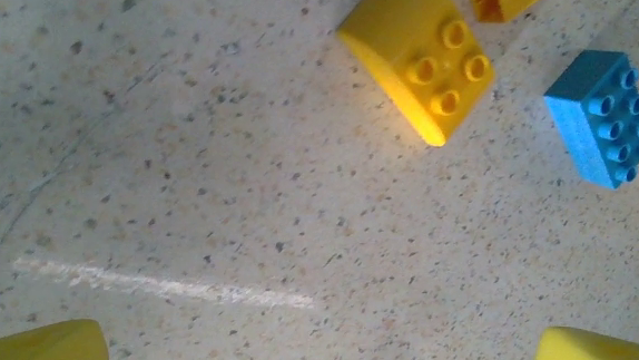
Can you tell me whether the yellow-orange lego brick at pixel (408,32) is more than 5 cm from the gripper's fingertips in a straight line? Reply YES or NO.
YES
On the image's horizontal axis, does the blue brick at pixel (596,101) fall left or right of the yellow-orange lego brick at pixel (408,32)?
right
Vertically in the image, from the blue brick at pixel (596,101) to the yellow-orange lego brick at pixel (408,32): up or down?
up
